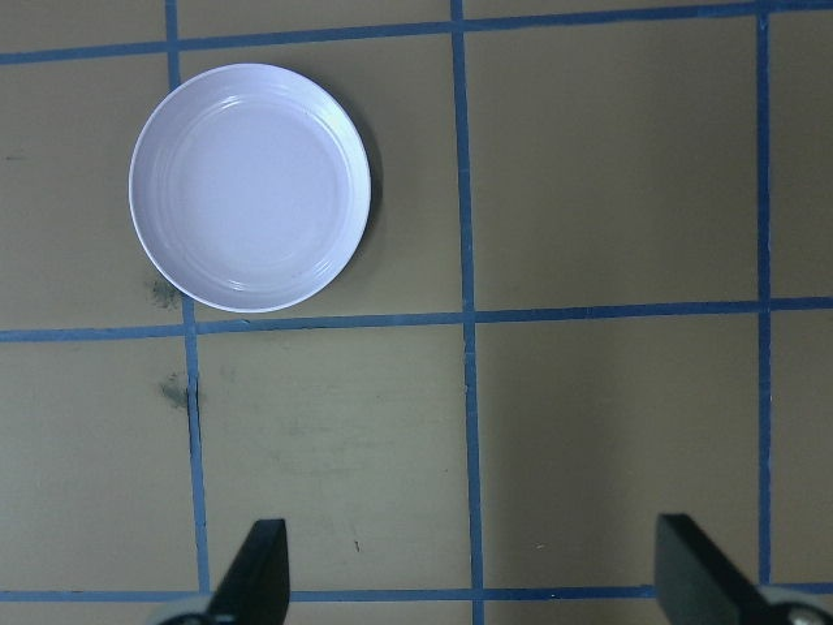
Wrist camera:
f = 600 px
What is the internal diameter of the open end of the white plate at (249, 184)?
Approximately 7 in
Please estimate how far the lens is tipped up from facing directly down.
Approximately 5°
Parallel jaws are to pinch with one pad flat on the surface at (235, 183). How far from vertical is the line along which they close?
Approximately 2°
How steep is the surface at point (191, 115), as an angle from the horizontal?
Approximately 38°
